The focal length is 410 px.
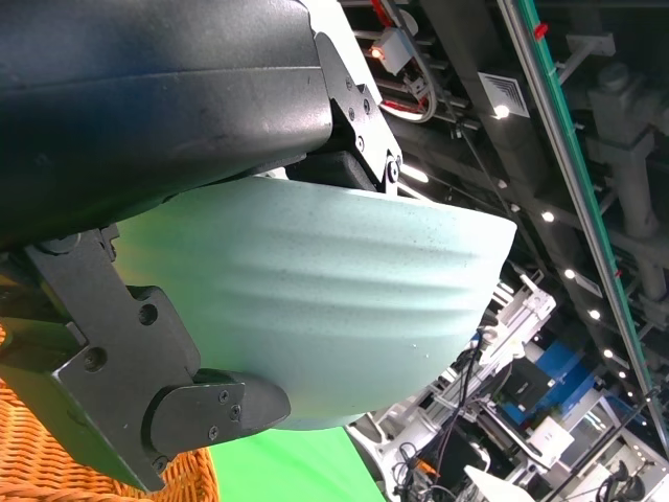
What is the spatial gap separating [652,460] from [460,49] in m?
5.537

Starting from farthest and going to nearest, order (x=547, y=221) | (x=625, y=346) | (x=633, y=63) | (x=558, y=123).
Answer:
(x=625, y=346) → (x=547, y=221) → (x=558, y=123) → (x=633, y=63)

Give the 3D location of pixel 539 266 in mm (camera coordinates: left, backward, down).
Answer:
(-2935, -6022, 209)

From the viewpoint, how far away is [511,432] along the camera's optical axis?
10.046ft

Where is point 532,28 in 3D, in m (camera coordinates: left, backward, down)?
(-1.407, -2.976, -1.639)

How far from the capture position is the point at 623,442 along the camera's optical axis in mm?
5344

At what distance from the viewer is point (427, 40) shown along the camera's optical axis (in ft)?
13.869

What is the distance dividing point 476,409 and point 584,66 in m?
2.827

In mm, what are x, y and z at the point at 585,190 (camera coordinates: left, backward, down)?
(-2386, -3959, -596)

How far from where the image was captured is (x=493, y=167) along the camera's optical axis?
511.6 centimetres

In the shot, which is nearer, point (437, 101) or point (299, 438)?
point (299, 438)

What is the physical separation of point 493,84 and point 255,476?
4049 mm

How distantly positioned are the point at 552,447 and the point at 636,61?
4087 millimetres

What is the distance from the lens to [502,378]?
278.0 cm

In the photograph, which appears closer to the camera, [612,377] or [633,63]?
[633,63]

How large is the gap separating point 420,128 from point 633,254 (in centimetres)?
296.7

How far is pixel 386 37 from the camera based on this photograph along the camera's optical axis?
14.131ft

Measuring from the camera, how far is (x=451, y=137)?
5415 millimetres

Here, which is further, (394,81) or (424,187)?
(424,187)

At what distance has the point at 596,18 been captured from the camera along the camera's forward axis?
288.6 cm

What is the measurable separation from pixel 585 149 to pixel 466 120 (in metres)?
1.426

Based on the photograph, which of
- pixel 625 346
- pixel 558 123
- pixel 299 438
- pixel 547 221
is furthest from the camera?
pixel 625 346

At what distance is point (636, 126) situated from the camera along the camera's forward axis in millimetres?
3189
